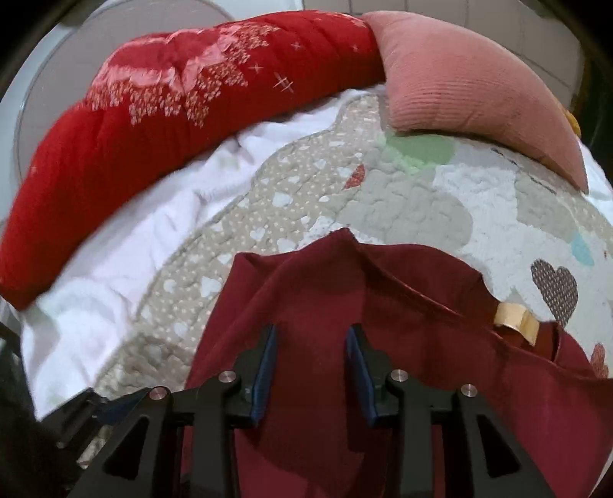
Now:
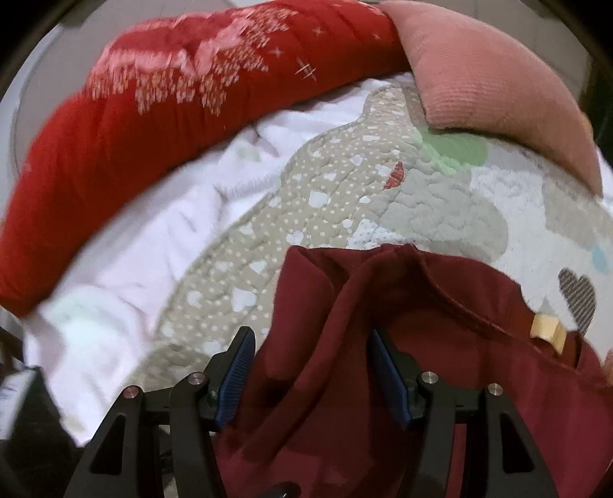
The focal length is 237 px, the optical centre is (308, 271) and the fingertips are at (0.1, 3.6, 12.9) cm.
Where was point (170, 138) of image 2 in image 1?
[159, 148]
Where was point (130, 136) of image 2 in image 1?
[123, 145]
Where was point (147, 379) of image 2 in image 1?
[127, 358]
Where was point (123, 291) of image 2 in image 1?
[113, 282]
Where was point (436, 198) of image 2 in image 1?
[396, 195]
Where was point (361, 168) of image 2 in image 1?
[323, 171]
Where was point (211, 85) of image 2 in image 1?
[195, 100]
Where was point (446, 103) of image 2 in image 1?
[409, 105]
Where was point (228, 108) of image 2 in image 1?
[210, 121]
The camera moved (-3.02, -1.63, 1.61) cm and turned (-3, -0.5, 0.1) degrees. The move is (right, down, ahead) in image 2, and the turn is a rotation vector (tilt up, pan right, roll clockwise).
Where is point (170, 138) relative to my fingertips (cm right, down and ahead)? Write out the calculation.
Match in image 1: (159, 148)
Lens distortion: too large to triangulate
Depth: about 18.6 cm
Right of the camera: about -14.2 cm
Down from the camera: about -13.9 cm
Offset = (right, down, depth) - fingertips = (-14.2, -13.9, 18.6) - (0.1, 3.6, 12.9) = (-14.3, -17.5, 5.7) cm
Between the fingers? no
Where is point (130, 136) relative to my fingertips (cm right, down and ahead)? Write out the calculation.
Match in image 1: (123, 145)
Lens distortion: too large to triangulate
Depth: about 15.3 cm
Right of the camera: about -17.4 cm
Down from the camera: about -13.2 cm
Offset = (right, down, depth) - fingertips = (-17.4, -13.2, 15.3) - (0.1, 3.6, 12.9) = (-17.5, -16.8, 2.4) cm
Between the fingers? no
